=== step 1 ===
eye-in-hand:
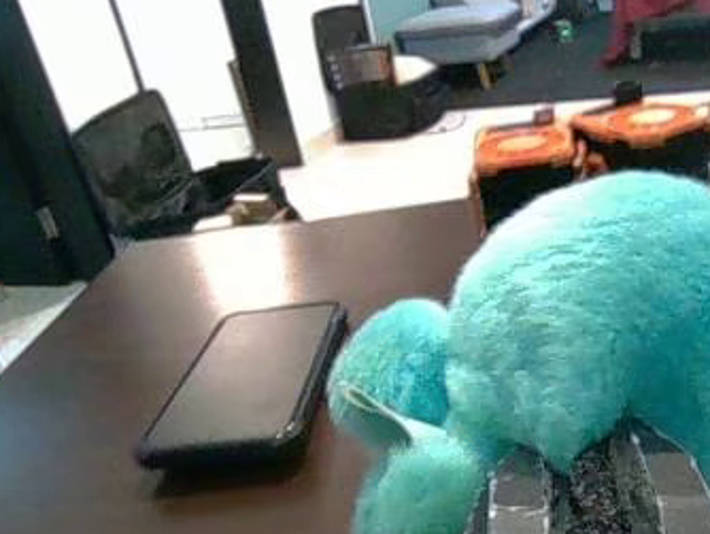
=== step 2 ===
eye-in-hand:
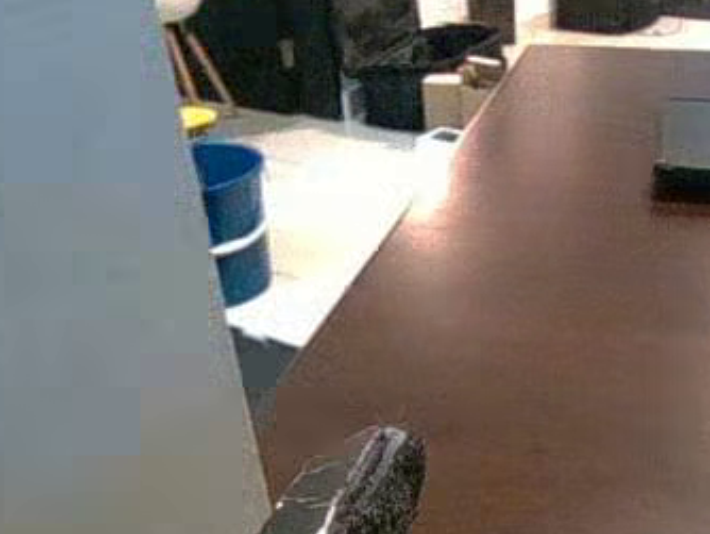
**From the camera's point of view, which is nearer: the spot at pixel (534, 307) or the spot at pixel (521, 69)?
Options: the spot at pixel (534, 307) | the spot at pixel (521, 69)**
the spot at pixel (534, 307)

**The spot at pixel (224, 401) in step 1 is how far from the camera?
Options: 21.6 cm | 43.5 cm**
43.5 cm

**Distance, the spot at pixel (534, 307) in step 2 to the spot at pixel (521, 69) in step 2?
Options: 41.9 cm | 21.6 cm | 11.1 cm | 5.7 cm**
41.9 cm

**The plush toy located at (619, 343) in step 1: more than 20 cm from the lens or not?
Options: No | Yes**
No

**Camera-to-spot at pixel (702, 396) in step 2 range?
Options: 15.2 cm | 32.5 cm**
32.5 cm

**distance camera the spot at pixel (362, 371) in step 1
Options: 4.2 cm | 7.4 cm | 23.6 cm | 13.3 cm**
13.3 cm

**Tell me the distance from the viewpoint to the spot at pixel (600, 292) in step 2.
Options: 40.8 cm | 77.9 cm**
40.8 cm

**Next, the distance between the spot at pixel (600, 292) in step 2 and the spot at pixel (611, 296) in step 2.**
0.7 cm.

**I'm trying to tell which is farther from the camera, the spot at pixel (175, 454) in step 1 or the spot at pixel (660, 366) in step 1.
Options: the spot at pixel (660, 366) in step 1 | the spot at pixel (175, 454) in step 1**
the spot at pixel (175, 454) in step 1

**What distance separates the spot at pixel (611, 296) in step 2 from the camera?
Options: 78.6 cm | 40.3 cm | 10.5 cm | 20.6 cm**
40.3 cm

